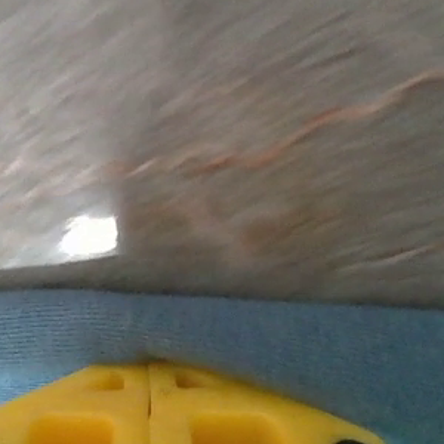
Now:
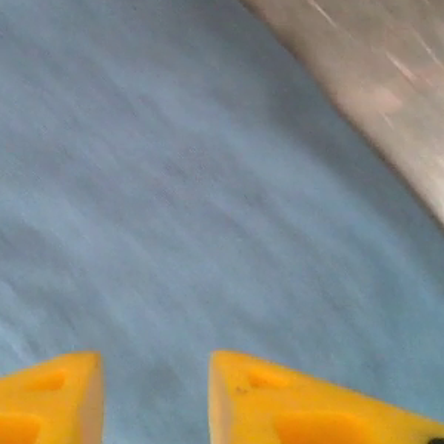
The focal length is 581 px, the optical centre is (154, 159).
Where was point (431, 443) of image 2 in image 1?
on the gripper
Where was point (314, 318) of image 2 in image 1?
out of view
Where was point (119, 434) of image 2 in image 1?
out of view
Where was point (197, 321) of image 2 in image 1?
hidden
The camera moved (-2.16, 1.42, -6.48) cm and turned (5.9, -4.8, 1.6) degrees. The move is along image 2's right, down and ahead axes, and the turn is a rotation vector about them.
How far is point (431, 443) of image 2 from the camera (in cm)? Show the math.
Same point in image 1: it moves with the camera, so can't triangulate
Depth: about 6.3 cm
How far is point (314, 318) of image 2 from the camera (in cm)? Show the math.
Same point in image 1: out of view, so can't triangulate
Depth: about 15.4 cm
